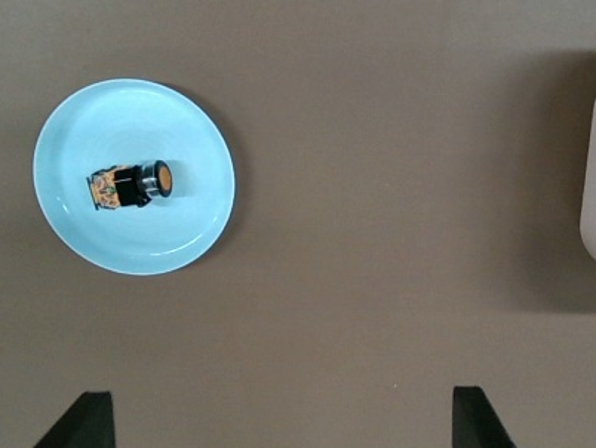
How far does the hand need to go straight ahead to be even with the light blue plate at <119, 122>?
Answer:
37.4 cm
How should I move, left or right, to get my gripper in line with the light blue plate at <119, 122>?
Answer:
left
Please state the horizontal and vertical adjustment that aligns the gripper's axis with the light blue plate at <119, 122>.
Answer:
left: 17.9 cm; up: 8.7 cm
